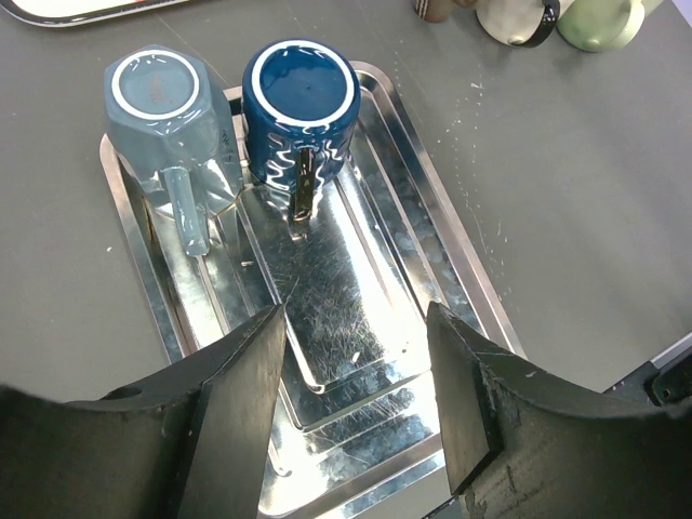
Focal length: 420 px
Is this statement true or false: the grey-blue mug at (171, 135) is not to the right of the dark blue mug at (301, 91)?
true
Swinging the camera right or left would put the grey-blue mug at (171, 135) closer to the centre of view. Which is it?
left
